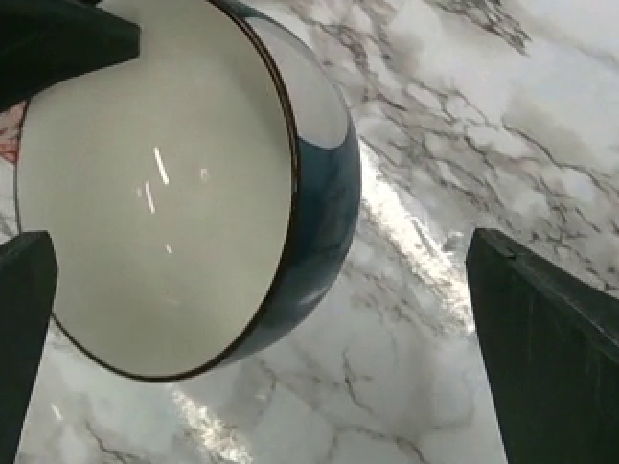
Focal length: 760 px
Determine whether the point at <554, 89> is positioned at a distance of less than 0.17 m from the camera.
No
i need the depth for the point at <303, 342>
About 400 mm
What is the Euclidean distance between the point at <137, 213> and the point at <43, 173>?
About 34 mm
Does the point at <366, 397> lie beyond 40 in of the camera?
No
